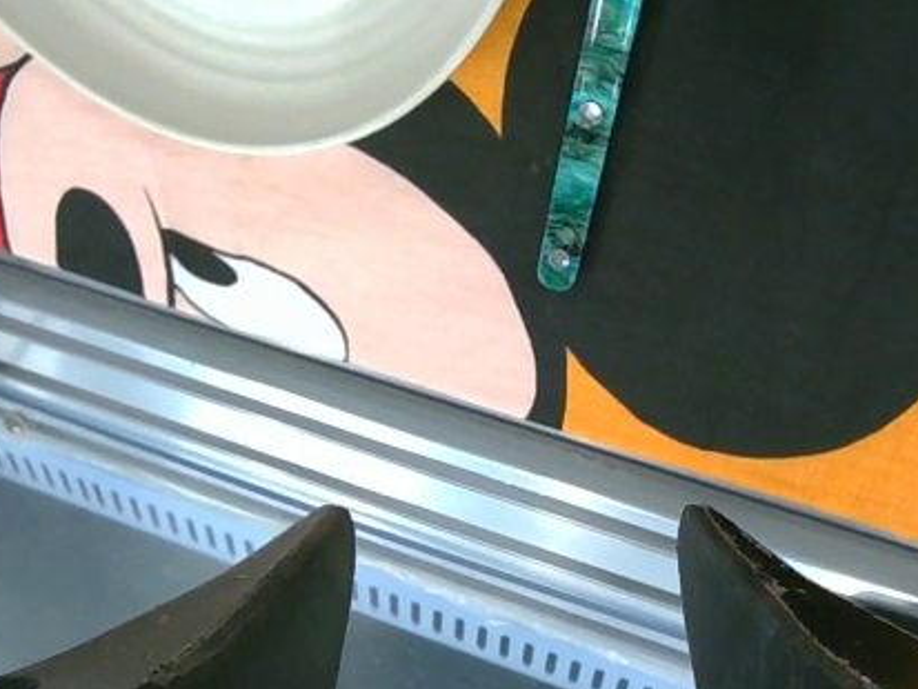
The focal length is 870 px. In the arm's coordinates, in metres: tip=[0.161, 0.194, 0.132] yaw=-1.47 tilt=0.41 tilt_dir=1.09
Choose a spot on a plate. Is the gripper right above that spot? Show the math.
Plate: pixel (247, 1)
Spot straight below the gripper: (668, 222)
Error right in the picture ≈ -0.122 m
Error up in the picture ≈ 0.047 m
Picture right, in the arm's axes = (cos(yaw), sin(yaw)) = (cos(-1.47), sin(-1.47)) = (0.101, -0.995)
Picture up, in the arm's axes = (-sin(yaw), cos(yaw)) = (0.995, 0.101)
Move = error right × picture right + error up × picture up = -0.122 × (0.101, -0.995) + 0.047 × (0.995, 0.101) = (0.034, 0.126) m
New position = tip + move = (0.161, 0.194) + (0.034, 0.126) = (0.195, 0.320) m
Length of the move = √(0.034² + 0.126²) = 0.131 m
Lined up (within 0.02 m)? 0.131 ≥ 0.02, so no
